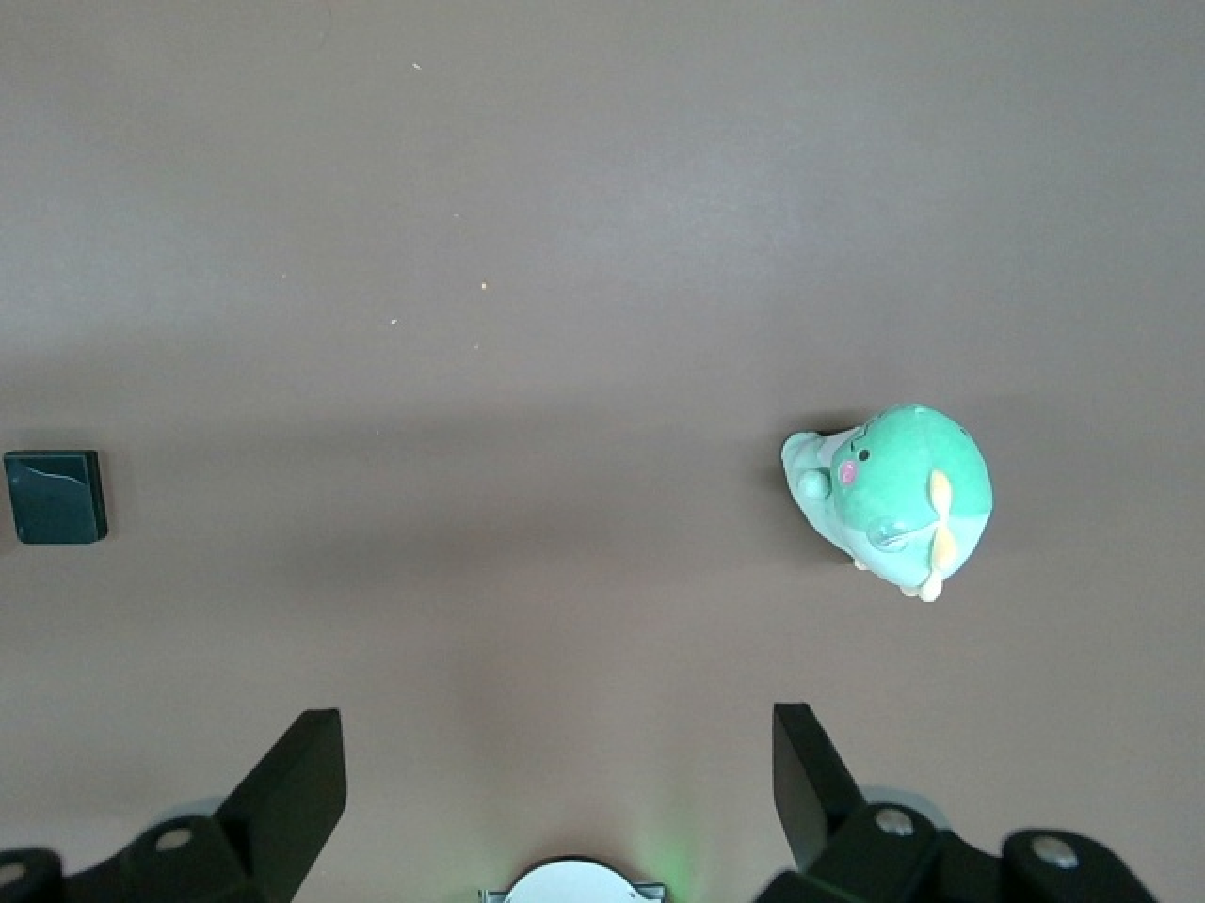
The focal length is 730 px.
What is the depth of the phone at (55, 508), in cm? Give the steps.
Physical size ≈ 8.7 cm
Edges: (55, 450), (55, 544)
Size in the image = 544 - 450 = 94 px
Depth = focal length · physical size / size in the image = 730 · 8.7 / 94 = 67.6 cm
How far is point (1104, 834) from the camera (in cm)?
71.5
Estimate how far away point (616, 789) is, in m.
0.71
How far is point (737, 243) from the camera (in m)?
0.60
